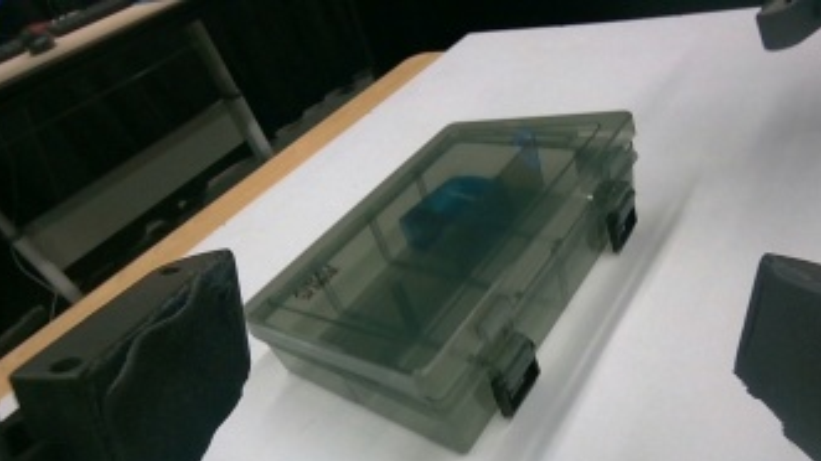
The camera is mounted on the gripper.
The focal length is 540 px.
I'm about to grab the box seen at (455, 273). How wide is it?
20.9 cm
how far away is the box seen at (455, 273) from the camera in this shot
30.4 cm
